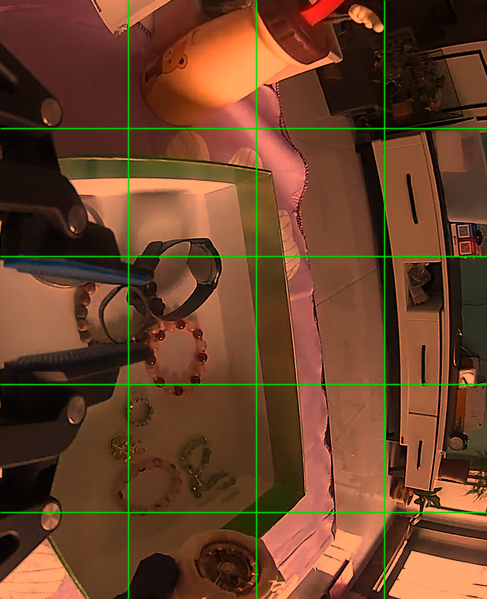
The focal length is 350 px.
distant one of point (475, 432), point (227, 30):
Point (475, 432).
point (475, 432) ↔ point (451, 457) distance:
245mm.
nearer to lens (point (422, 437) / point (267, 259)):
Point (267, 259).
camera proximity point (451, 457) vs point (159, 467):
Point (159, 467).
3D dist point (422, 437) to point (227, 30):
2090mm.
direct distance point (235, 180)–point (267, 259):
62mm.
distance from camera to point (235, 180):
248mm.
